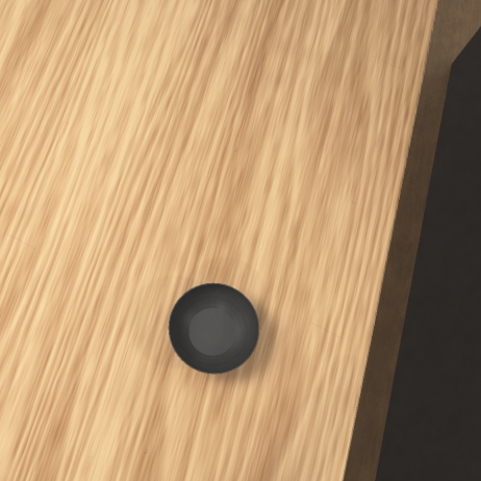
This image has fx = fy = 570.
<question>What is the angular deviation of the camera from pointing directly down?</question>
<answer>approximately 18°</answer>
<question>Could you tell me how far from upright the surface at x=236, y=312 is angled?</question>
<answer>approximately 50°</answer>
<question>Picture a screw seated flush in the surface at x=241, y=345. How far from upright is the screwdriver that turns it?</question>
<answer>approximately 41°</answer>
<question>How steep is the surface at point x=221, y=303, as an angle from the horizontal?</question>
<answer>approximately 38°</answer>
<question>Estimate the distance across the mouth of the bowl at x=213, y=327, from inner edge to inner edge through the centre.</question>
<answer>approximately 8.7 centimetres</answer>
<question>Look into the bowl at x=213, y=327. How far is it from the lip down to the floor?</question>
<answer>approximately 2.8 centimetres</answer>
